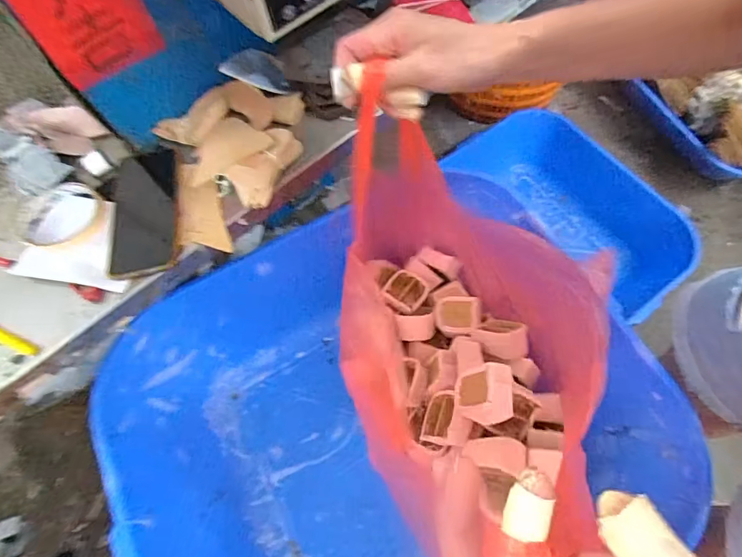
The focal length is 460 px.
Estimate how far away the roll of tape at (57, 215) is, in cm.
53.2
